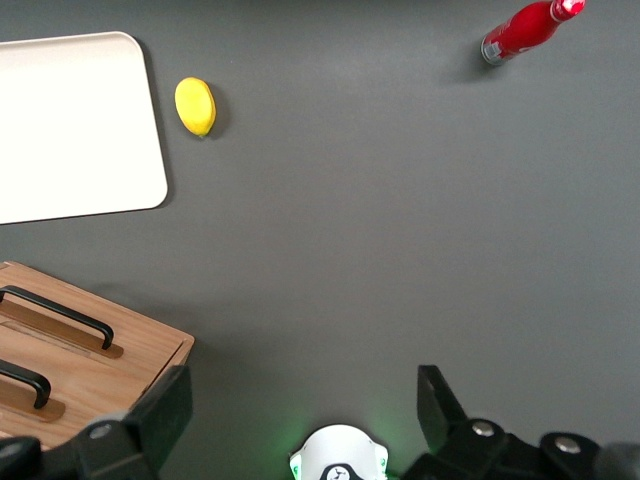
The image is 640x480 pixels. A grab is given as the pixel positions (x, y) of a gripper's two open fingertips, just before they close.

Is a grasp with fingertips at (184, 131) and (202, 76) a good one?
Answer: Yes

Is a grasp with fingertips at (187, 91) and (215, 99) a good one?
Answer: No

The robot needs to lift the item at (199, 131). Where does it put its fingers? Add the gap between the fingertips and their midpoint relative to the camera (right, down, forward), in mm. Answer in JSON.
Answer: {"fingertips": [[175, 111], [225, 108]], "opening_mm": 79, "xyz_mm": [-195, -205, 604]}

